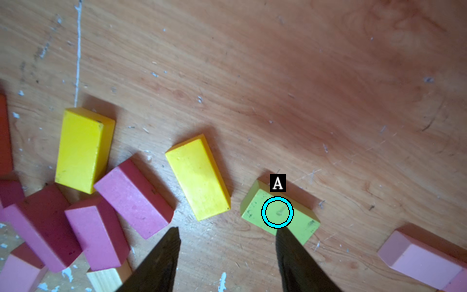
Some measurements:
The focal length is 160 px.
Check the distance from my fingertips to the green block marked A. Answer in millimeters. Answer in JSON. {"value_mm": 56}
